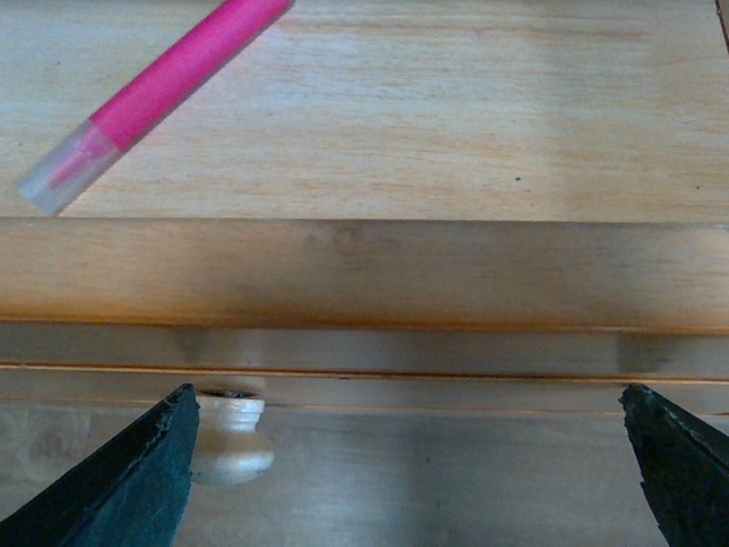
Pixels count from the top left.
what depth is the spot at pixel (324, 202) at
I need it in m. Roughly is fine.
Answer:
0.18
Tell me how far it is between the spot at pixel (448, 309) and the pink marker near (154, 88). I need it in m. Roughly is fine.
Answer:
0.17
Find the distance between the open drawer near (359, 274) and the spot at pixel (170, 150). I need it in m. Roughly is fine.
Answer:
0.14
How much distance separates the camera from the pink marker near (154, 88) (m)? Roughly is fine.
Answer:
0.19
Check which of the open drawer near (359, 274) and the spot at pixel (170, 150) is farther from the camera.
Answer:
spot at pixel (170, 150)
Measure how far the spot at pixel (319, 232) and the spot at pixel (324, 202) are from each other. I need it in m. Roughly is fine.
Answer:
0.11
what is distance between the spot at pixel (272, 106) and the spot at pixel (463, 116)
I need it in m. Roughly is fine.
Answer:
0.07
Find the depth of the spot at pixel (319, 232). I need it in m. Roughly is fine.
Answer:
0.07
